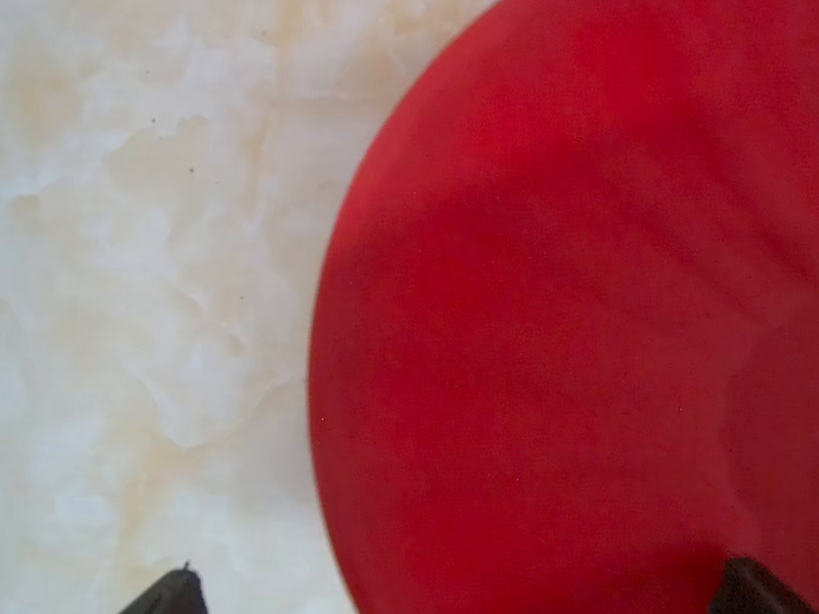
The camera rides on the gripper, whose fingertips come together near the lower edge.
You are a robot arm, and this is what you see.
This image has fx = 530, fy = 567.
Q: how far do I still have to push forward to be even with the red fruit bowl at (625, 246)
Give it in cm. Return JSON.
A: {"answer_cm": 3.2}
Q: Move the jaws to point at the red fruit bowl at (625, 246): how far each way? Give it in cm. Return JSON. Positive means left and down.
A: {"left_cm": -3.0, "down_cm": -5.0}
